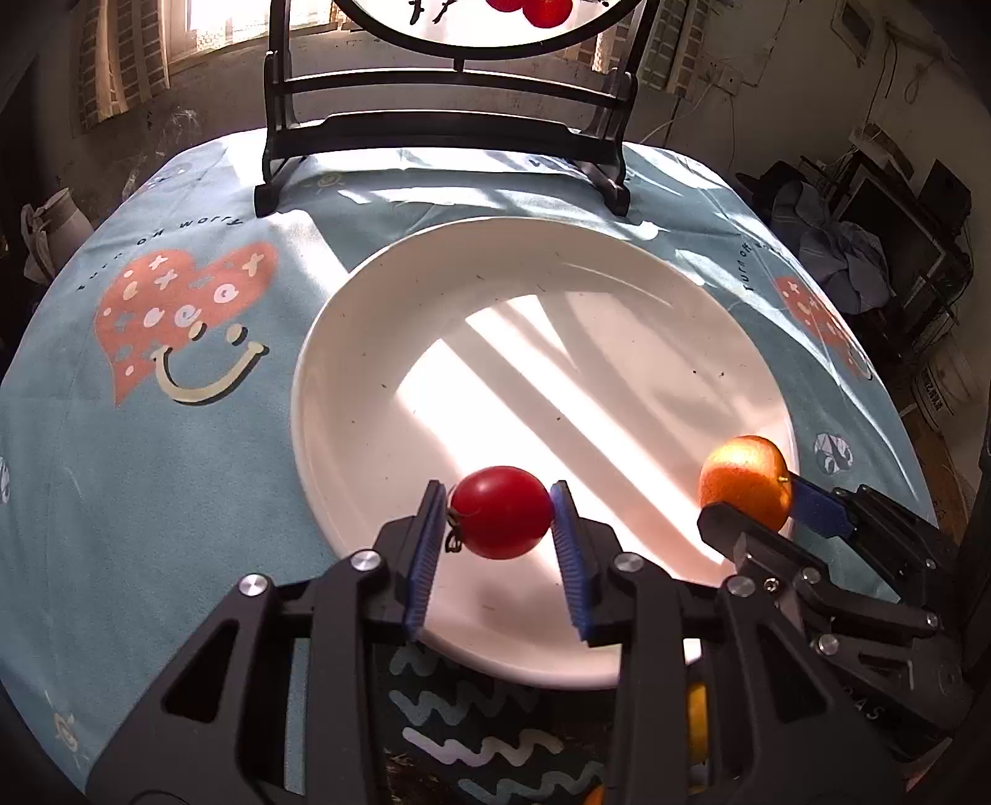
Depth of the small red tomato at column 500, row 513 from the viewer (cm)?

12.1 cm

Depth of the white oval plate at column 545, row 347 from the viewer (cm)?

20.9 cm

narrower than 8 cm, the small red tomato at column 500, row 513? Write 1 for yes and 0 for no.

1

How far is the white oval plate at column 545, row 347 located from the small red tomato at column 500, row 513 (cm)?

11.2 cm

